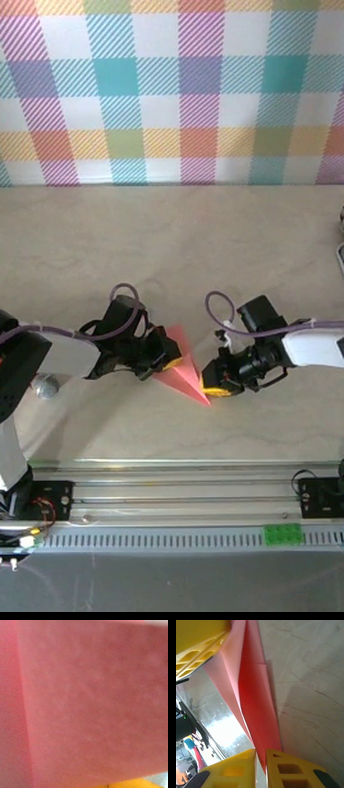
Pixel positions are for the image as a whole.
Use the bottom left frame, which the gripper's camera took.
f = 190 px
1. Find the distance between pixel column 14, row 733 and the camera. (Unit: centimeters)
Around 5.4 cm.
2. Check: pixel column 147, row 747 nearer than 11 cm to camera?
Yes.
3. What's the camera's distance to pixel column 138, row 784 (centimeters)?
Around 6.9 cm.
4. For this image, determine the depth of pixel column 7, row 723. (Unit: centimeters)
Around 5.2 cm.
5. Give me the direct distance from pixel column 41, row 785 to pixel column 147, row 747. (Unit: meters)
Around 0.039 m.
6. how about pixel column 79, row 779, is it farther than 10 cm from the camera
No.
